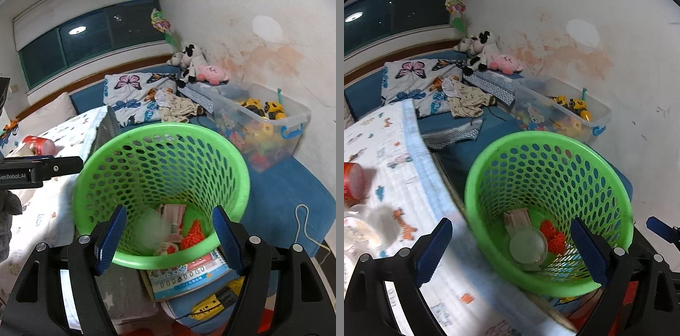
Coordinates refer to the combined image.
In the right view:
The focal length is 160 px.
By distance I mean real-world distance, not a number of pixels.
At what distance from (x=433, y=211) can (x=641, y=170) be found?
88.8 cm

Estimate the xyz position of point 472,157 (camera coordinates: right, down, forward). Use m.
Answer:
(-0.166, -0.044, 0.648)

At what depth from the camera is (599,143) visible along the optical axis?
0.78 metres

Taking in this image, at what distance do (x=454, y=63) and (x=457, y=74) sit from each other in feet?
0.32

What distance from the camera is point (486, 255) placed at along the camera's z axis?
5.71 inches

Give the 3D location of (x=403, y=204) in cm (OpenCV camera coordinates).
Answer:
(-14.5, 4.6, 17.4)

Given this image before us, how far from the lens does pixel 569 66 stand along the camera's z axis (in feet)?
2.29

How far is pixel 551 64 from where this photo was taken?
2.522 ft

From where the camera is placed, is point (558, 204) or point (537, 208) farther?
point (537, 208)

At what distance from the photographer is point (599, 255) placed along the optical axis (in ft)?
0.22

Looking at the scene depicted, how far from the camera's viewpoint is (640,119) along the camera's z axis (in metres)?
0.54

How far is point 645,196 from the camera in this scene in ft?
2.09

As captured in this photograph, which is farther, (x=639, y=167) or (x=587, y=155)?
(x=639, y=167)

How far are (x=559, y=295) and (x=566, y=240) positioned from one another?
244 millimetres

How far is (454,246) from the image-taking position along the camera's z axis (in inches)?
6.00

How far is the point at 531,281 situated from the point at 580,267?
5.30 inches

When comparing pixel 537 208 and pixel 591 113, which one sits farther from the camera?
pixel 591 113
